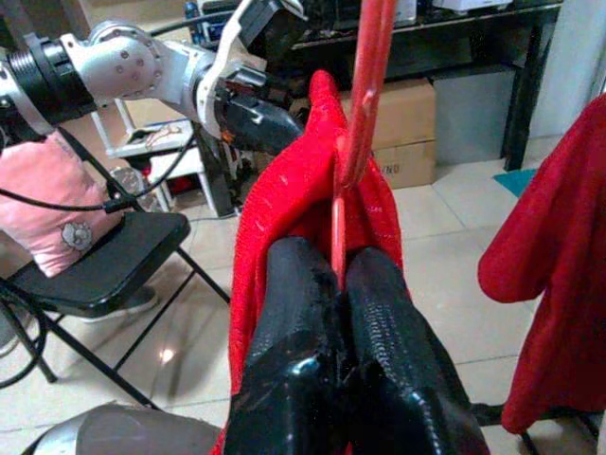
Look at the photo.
z offset the point at (30, 113) from the point at (311, 234): 19 centimeters
z offset the point at (190, 389) from the point at (288, 154): 93 centimeters
the point at (20, 97) camera range: 28 centimeters
the point at (231, 110) distance from lens: 27 centimeters
